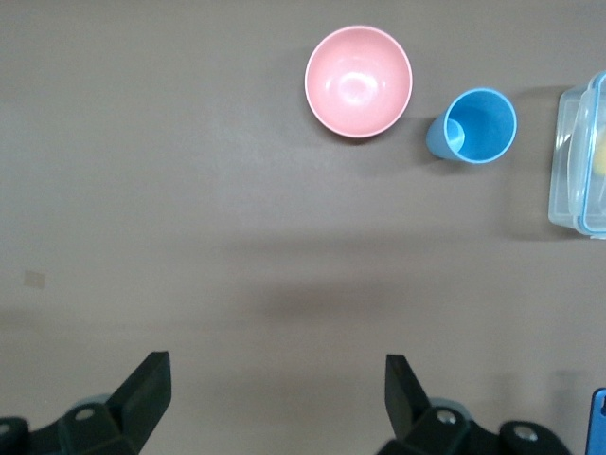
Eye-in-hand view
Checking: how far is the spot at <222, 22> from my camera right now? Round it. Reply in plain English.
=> About 50 centimetres.
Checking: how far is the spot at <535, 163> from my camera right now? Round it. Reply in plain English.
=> About 53 centimetres.
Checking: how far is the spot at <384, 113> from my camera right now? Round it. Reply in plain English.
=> About 48 centimetres.
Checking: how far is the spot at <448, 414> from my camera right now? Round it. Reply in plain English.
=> About 10 centimetres.
